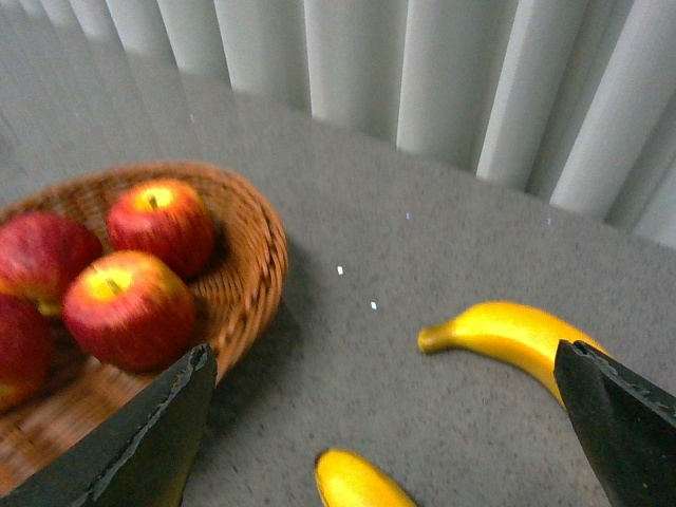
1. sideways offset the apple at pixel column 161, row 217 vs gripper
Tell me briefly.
Maybe 13.4 cm left.
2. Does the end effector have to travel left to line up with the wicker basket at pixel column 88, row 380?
Yes
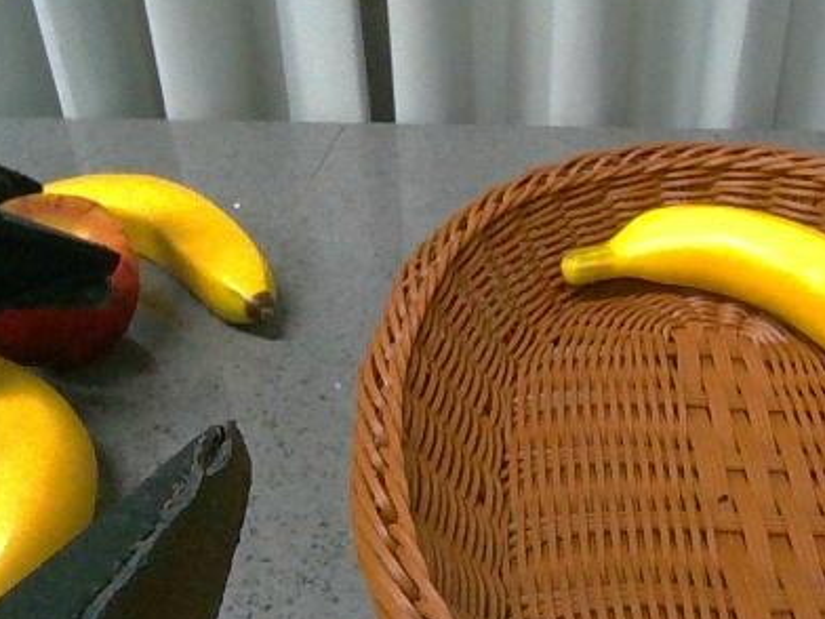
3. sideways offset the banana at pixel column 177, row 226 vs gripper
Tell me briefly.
Maybe 16.5 cm left.
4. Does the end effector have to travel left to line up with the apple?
Yes
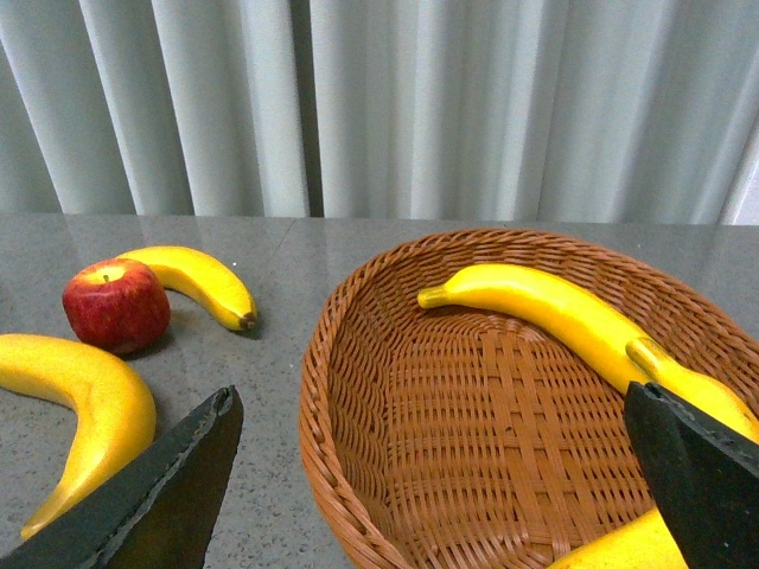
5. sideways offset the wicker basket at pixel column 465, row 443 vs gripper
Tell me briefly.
Maybe 4.2 cm right.
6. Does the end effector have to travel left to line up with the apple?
Yes
